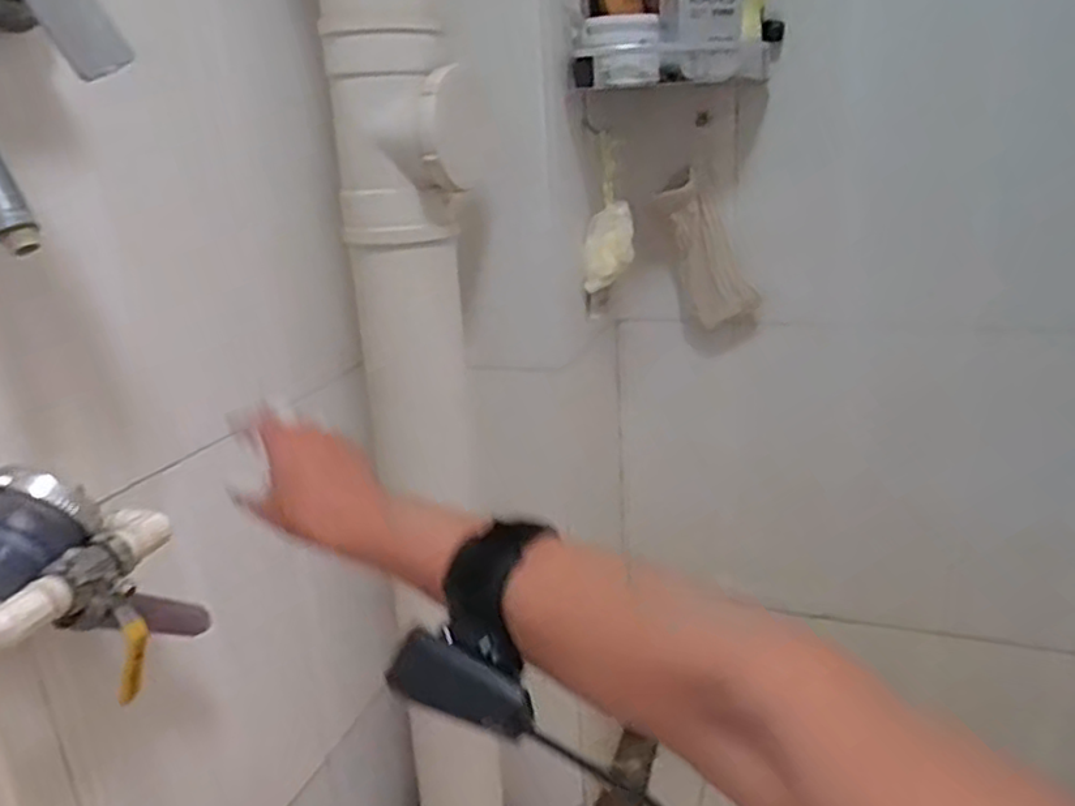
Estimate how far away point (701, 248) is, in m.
1.10
